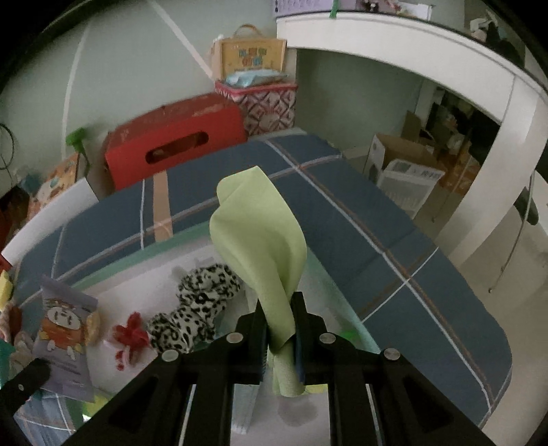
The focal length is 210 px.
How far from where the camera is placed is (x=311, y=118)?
2.709ft

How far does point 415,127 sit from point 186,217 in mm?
1510

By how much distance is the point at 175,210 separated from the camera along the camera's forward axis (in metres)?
0.26

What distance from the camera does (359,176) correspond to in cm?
30.4

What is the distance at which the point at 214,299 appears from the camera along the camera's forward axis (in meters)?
0.15

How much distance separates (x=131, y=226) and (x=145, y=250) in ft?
0.32

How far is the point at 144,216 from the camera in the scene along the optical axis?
0.26 meters

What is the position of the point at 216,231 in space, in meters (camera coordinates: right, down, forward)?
(-0.041, -0.007, 0.137)

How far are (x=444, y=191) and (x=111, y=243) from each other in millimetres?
1631

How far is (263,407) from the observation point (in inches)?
5.16

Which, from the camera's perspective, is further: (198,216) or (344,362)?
(198,216)

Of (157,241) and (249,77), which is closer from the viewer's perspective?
(157,241)

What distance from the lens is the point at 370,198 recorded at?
0.27 m

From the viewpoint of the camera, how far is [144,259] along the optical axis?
19.0 centimetres

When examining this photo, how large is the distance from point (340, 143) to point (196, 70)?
0.82m

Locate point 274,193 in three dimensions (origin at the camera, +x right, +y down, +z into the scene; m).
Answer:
(-0.002, -0.031, 0.134)

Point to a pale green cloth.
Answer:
(263, 233)
